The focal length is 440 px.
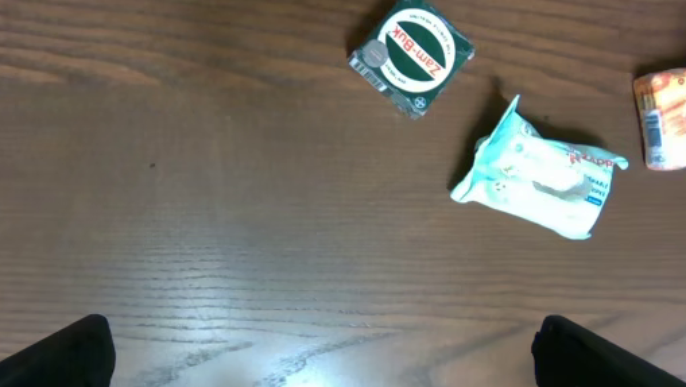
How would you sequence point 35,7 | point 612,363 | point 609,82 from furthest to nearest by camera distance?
point 609,82, point 35,7, point 612,363

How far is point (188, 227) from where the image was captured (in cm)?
30.0

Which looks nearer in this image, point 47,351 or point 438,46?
point 47,351

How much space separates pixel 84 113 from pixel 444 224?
0.876 ft

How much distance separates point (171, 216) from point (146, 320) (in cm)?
7.5

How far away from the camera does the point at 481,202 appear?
0.344 m

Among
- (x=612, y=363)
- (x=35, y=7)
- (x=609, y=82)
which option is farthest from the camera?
(x=609, y=82)

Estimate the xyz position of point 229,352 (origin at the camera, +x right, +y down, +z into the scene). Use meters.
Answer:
(-0.082, 0.114, 0.312)

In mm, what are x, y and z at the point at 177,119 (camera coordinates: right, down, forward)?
(-114, -51, 293)

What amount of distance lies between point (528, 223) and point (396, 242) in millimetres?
110

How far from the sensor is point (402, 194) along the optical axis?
33.0cm

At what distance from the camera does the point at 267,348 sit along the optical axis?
31.7 centimetres

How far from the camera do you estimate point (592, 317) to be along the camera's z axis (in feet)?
1.222

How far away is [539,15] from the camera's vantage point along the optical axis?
34.4cm

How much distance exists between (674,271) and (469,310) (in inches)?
7.44

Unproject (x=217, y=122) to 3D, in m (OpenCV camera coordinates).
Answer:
(-0.087, -0.050, 0.299)

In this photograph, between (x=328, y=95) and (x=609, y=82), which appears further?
(x=609, y=82)

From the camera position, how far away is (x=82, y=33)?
0.909ft

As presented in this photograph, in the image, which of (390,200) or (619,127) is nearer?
(390,200)

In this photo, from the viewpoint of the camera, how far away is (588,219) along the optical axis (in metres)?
0.327

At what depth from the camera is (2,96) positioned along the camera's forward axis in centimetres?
26.9

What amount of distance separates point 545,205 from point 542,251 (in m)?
0.054

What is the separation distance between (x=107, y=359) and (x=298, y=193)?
22.4 centimetres
